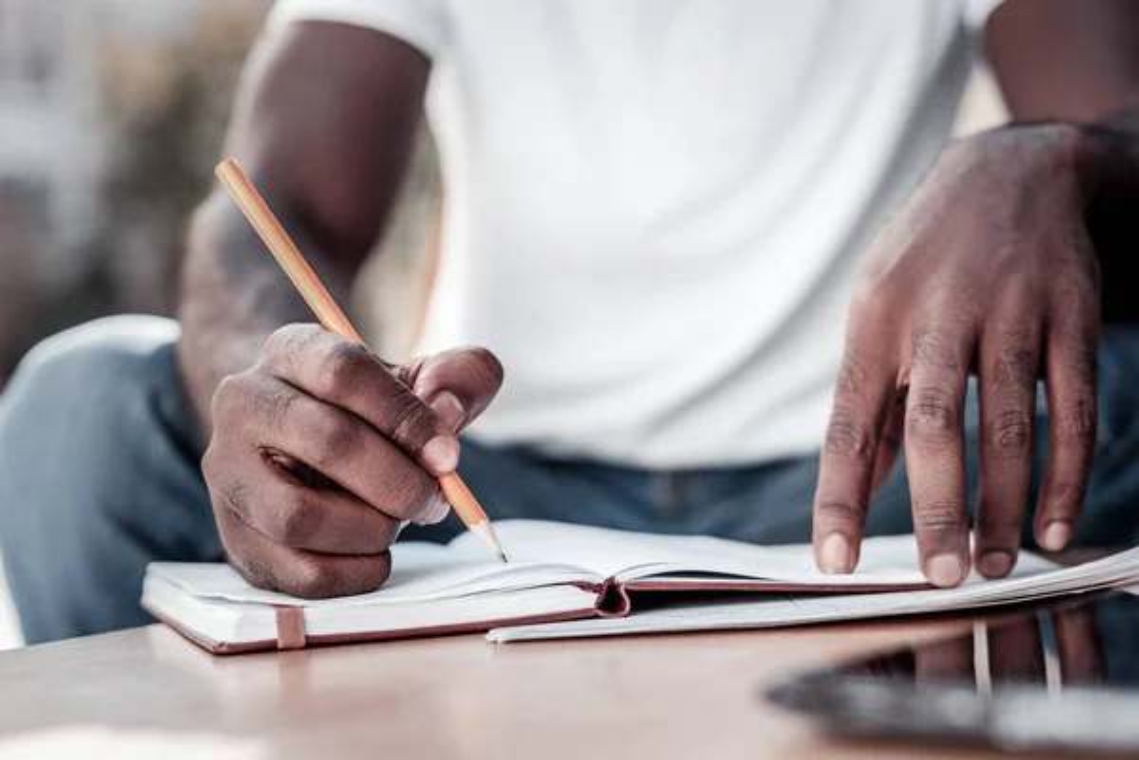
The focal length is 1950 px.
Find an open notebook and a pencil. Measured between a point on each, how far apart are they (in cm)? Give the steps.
Open notebook: pixel (591, 589), depth ~ 65.5 cm
Pencil: pixel (335, 322), depth ~ 70.7 cm
Gap across the image ~ 13.0 cm
Depth gap = 70.7 - 65.5 = 5.2 cm
Distance = sqrt(gap across the image**2 + depth gap**2) = sqrt(13.0**2 + 5.2**2) = 14.0 cm
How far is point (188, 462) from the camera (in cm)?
86.5
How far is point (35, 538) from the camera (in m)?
0.858
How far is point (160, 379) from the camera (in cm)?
87.6
